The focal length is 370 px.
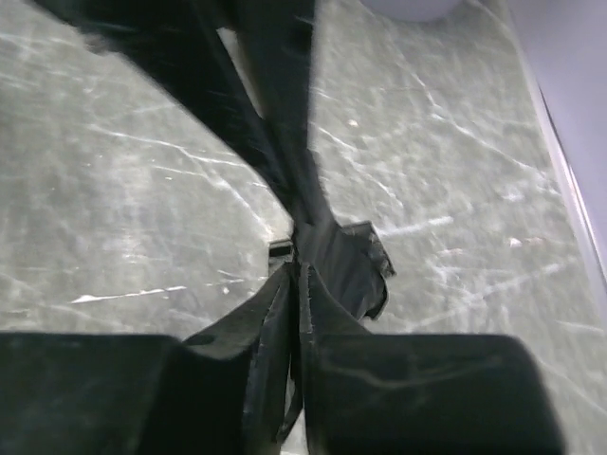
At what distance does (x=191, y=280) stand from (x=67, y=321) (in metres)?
0.126

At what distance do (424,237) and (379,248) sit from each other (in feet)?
0.196

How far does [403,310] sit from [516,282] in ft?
0.502

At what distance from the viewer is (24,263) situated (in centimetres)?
38.0

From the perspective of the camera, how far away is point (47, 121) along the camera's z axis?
420mm

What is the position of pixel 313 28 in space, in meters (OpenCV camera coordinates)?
(0.001, -0.046, 0.086)

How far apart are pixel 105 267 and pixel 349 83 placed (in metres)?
0.368

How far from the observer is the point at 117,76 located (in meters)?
0.446

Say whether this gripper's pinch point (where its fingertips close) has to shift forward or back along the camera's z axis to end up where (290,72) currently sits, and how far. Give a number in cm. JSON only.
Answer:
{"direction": "back", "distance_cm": 5.6}

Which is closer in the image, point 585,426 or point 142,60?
point 142,60

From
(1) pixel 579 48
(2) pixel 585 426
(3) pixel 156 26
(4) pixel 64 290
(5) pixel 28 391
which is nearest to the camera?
(5) pixel 28 391

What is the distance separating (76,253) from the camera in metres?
0.389

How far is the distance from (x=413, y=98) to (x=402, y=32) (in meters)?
0.106

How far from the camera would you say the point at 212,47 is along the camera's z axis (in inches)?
3.12

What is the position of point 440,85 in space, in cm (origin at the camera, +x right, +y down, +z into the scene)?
(18.0, -19.3, 51.3)

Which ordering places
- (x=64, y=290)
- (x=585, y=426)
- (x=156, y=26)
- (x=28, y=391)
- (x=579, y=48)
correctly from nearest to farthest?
(x=28, y=391)
(x=156, y=26)
(x=64, y=290)
(x=585, y=426)
(x=579, y=48)

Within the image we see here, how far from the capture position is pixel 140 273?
0.394 metres

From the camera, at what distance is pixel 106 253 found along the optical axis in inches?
15.51

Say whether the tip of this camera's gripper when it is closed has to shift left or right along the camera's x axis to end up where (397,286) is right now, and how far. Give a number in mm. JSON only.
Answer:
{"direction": "right", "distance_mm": 107}

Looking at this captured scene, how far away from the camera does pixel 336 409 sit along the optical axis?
0.030 meters

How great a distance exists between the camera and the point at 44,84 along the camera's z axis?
43.0 cm

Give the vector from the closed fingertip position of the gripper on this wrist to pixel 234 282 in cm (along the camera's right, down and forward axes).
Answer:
(-7.7, 4.4, 25.7)

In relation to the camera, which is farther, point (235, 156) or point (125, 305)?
point (235, 156)

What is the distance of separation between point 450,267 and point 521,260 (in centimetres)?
9.8

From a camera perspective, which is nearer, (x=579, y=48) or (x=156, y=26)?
(x=156, y=26)

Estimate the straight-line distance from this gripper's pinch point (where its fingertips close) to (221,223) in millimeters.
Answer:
288

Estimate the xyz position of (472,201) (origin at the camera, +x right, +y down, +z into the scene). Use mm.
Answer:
(208, -31, 475)
